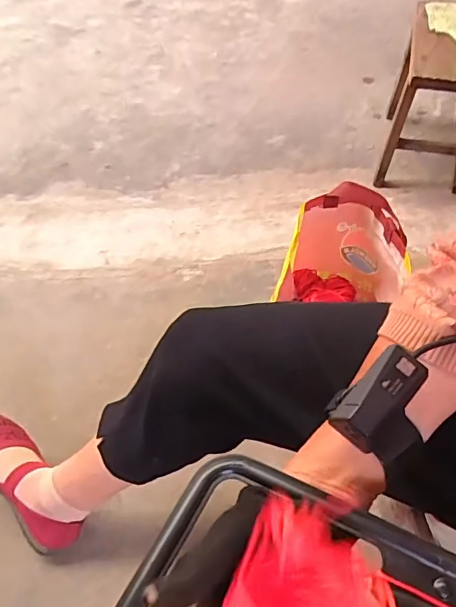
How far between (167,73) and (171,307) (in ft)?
2.914

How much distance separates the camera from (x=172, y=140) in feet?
4.702

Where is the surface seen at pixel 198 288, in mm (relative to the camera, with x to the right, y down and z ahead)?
(-55, -27, 1098)

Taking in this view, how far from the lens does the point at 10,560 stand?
0.802 m

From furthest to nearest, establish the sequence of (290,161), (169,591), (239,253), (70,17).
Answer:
1. (70,17)
2. (290,161)
3. (239,253)
4. (169,591)

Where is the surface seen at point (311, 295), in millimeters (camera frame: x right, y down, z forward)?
(147, -11, 844)

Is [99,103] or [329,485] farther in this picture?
[99,103]

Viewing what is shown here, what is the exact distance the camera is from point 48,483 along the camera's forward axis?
739 millimetres

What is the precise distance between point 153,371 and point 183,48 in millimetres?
1417

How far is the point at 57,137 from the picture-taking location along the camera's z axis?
147.9cm

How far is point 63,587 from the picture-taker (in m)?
0.763

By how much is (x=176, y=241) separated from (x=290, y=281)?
0.531 metres

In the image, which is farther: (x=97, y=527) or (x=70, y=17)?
(x=70, y=17)

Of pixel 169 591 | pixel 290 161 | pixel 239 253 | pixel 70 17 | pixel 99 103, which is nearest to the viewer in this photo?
pixel 169 591

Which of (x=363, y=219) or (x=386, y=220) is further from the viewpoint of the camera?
(x=363, y=219)

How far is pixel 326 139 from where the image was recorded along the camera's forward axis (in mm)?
1324

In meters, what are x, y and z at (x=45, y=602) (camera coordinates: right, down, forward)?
(-0.266, 0.449, 0.753)

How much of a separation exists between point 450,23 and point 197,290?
30.71 inches

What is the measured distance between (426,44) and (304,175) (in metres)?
0.385

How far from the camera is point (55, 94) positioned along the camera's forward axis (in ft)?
5.174

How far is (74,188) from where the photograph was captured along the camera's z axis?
54.22 inches

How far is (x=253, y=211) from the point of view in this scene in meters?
1.222

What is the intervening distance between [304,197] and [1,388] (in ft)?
2.513
